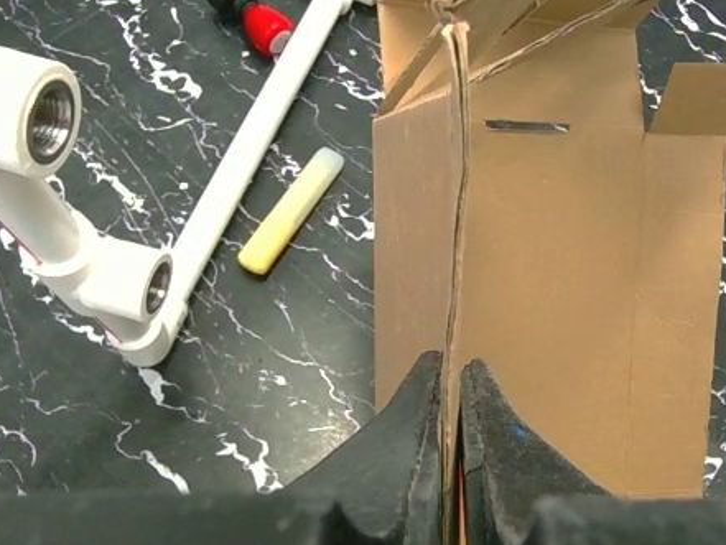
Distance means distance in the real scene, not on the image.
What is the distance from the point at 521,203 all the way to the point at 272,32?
0.300 m

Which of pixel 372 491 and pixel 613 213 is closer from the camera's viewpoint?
pixel 372 491

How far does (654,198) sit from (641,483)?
0.603 feet

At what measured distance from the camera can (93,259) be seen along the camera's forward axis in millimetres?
361

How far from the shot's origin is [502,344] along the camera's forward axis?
16.13 inches

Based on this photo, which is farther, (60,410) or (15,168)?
(60,410)

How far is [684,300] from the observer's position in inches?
17.18

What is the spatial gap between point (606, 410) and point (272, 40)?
0.399 metres

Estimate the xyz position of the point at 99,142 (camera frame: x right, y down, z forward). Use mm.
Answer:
(-201, -101, 587)

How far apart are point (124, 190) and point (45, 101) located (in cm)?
33.4

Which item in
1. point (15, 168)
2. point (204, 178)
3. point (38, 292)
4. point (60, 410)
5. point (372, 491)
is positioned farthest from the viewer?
point (204, 178)

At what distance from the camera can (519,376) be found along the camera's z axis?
1.355 ft

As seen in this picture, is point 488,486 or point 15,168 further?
point 15,168

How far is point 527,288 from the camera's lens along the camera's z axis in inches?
16.21

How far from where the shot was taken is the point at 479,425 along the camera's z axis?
100 mm

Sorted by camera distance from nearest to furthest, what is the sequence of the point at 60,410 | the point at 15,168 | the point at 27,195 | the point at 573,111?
the point at 15,168 < the point at 27,195 < the point at 573,111 < the point at 60,410

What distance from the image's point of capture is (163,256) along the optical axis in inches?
14.94

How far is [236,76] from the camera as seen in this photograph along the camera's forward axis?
2.027 feet

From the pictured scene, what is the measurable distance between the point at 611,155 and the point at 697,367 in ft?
0.497

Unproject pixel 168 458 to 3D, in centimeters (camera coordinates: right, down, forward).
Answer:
(-12.5, 12.3, 48.9)

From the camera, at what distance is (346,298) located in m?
0.538

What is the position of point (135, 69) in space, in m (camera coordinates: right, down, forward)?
(-0.183, -0.166, 0.616)

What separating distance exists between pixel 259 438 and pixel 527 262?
0.722ft
